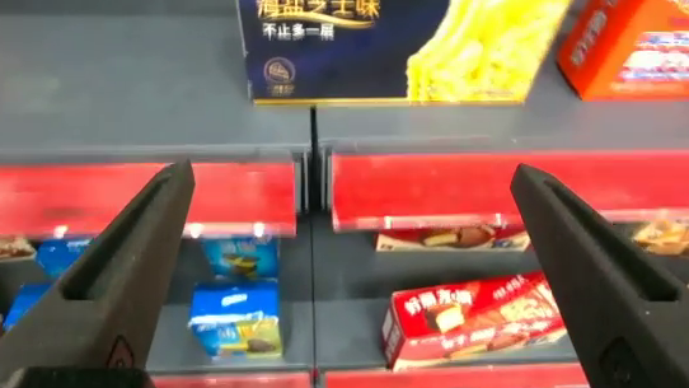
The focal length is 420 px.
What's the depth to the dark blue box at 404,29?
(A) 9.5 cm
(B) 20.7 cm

(B)

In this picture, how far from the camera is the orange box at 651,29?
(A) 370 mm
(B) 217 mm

(B)

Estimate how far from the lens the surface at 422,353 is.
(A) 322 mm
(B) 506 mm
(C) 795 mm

(B)

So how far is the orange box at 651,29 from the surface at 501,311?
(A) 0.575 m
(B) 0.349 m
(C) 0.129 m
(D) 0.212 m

(B)

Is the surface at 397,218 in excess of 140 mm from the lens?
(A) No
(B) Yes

(B)

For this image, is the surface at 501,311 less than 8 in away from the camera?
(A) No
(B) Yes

(A)

